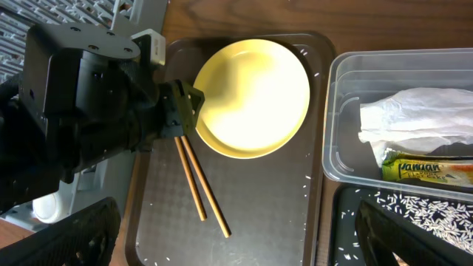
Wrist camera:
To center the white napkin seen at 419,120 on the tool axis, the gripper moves 21 centimeters right and 3 centimeters down.
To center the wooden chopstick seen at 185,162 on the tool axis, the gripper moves 8 centimeters left and 14 centimeters down.
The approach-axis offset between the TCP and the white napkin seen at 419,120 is 18 centimeters.
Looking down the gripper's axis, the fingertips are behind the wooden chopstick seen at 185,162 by 27 centimeters.
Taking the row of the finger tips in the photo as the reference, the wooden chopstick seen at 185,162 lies above it.
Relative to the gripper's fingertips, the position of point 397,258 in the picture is lower.
